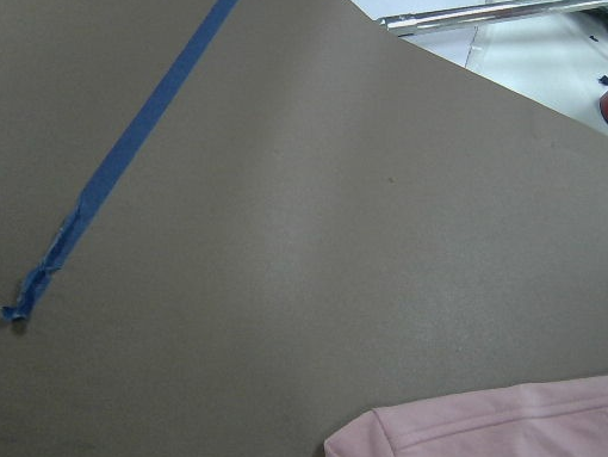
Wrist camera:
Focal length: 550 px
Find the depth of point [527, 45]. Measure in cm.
58.5
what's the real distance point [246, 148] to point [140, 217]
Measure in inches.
2.5
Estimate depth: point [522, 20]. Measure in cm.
60.9
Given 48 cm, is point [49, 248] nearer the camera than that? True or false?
True.
